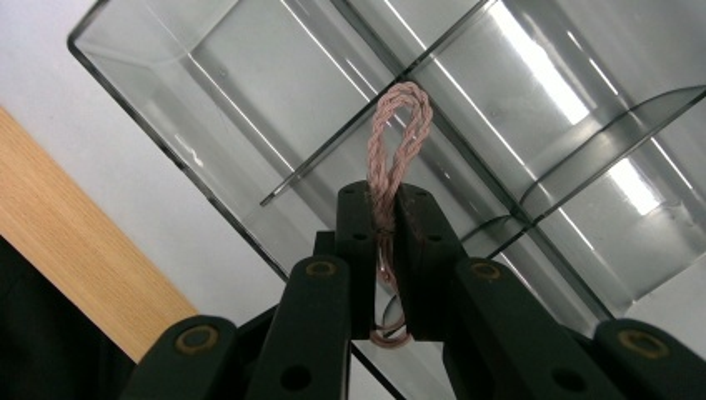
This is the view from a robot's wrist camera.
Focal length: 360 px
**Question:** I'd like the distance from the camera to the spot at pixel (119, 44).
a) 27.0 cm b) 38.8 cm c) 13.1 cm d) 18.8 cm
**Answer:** c

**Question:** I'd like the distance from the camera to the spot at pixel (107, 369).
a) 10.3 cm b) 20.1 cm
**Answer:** b

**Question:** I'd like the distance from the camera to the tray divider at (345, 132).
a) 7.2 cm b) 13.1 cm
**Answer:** b

